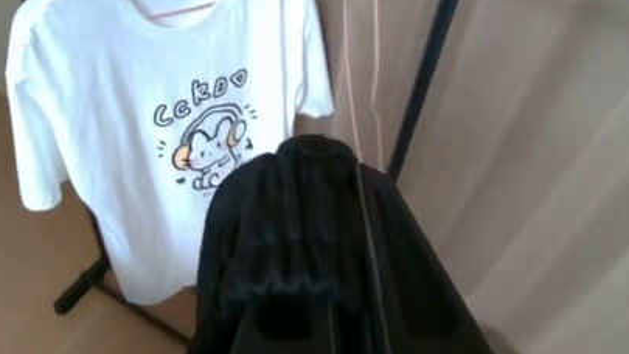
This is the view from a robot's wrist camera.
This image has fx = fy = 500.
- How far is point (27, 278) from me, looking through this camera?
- 146.7 cm
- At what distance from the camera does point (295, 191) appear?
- 9.7 cm
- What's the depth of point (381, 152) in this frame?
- 107.9 cm
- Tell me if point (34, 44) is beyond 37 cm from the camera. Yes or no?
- yes
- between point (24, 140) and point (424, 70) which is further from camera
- point (24, 140)
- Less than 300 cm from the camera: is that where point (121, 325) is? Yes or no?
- yes
